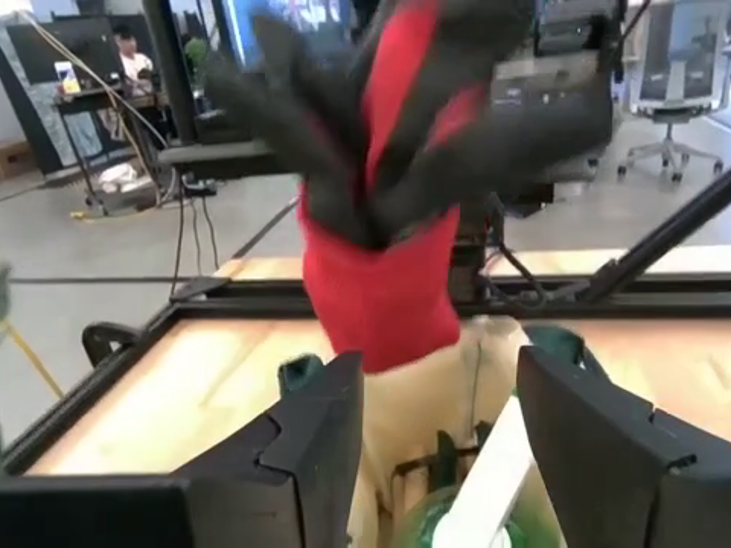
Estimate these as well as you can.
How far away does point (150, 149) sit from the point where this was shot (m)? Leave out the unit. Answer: 4.35
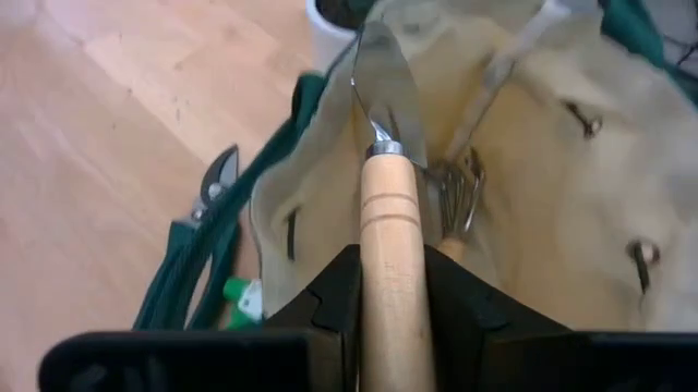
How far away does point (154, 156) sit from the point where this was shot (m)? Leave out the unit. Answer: 0.30
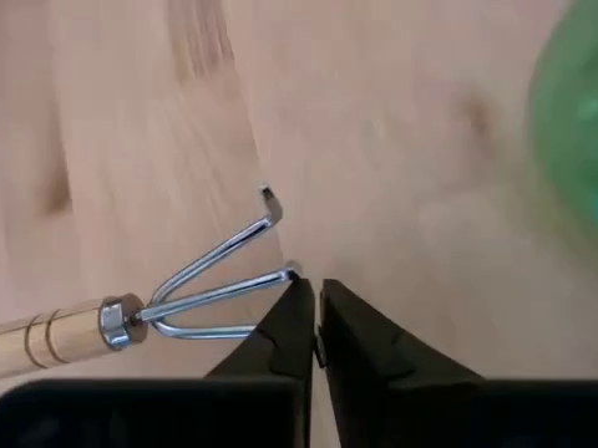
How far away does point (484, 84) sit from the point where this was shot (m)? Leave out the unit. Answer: 0.13
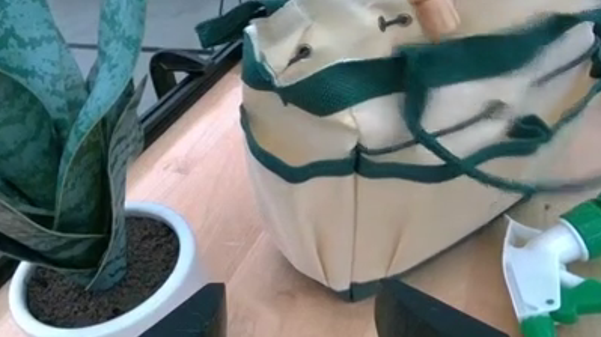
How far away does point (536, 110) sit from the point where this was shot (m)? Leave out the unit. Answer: 0.24
